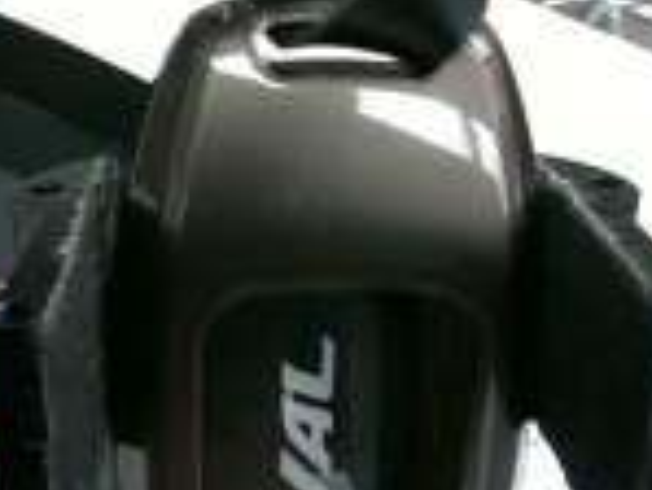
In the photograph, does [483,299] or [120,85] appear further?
[120,85]

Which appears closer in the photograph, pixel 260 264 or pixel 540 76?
pixel 260 264

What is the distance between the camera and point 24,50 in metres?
0.230

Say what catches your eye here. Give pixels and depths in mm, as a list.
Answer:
- glossy dark car key fob (330, 422): 97 mm

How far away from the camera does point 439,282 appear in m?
0.094

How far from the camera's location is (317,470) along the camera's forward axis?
9.8cm

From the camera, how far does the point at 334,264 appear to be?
9.2 centimetres

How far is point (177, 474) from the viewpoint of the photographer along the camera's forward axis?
0.096m

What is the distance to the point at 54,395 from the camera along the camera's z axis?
0.245ft

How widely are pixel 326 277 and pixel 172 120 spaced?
0.022 meters

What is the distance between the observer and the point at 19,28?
226 mm

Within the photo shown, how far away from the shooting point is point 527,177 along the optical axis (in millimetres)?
99

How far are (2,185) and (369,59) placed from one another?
0.159 m

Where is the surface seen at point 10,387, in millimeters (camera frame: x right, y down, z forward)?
(-25, 11, 73)

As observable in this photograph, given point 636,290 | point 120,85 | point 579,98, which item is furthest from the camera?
point 579,98

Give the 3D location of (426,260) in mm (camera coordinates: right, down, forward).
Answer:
(9, 2, 93)

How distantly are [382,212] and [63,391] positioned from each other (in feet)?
0.115

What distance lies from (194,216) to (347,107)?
19 mm
